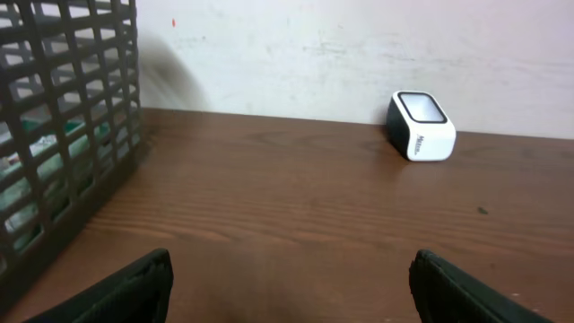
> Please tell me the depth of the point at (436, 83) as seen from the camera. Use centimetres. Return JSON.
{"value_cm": 58.6}
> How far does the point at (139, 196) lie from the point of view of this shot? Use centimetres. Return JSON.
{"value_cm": 37.0}
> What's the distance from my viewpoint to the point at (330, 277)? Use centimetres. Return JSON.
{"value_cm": 29.0}
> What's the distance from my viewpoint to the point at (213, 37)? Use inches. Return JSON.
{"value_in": 21.4}
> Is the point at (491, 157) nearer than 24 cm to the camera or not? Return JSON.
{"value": false}
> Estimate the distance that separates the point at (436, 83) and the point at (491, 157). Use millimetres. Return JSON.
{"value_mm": 176}
